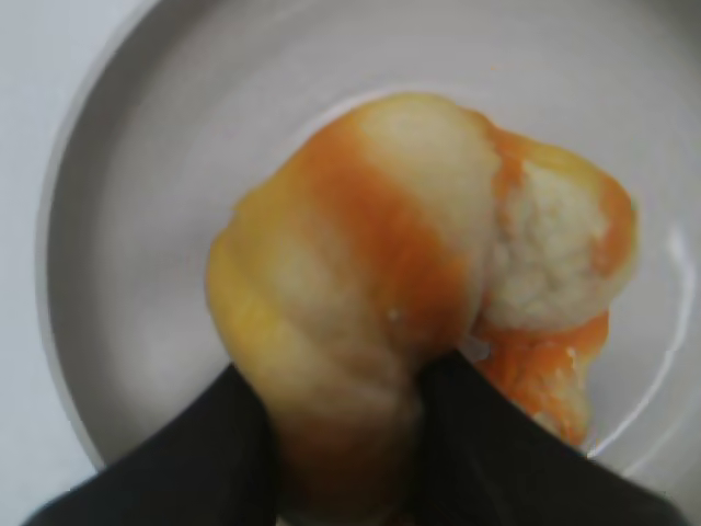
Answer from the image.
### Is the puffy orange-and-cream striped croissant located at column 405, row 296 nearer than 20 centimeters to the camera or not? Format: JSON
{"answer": true}

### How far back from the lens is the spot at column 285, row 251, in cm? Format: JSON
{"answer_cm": 8}

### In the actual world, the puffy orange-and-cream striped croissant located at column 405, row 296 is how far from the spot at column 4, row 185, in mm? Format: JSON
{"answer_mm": 116}

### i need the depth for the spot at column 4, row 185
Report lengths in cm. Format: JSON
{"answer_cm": 14}

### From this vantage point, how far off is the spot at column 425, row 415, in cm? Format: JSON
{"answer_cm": 9}

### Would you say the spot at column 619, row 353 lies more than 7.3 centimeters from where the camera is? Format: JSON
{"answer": true}

